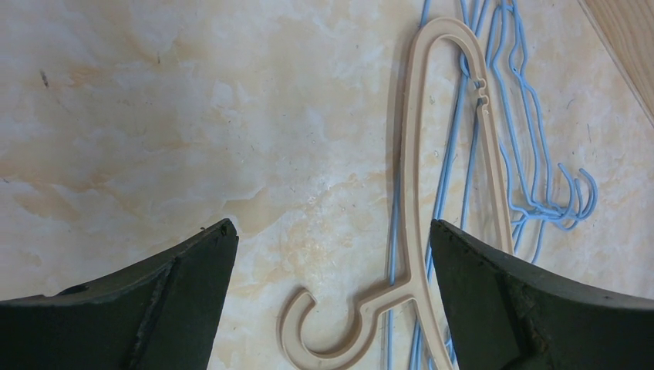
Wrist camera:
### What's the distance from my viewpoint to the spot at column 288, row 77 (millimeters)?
230

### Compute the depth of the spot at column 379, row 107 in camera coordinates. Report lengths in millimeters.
264

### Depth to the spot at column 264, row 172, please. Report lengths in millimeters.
229

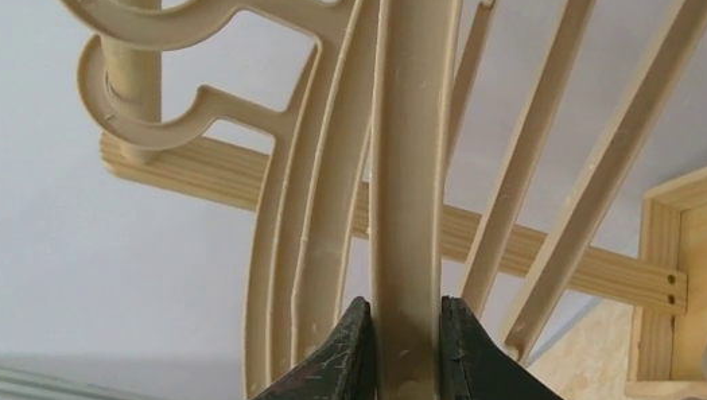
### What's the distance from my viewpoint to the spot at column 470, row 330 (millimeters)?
111

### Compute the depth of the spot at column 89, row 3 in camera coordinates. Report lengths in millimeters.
251

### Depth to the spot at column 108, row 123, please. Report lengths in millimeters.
360

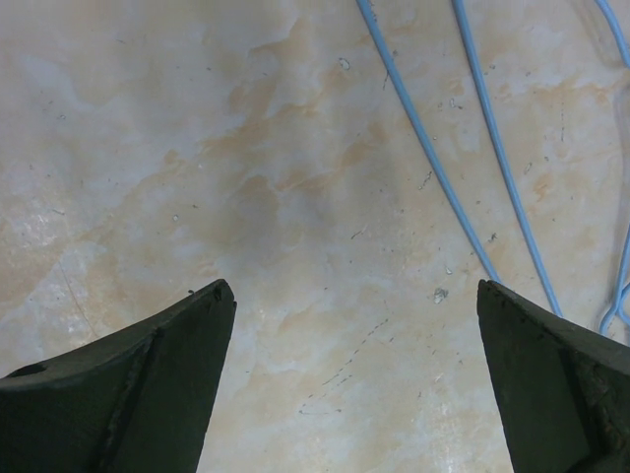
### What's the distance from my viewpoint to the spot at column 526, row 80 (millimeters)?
212

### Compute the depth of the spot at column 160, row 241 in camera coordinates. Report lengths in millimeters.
194

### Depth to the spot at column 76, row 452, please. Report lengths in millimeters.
70

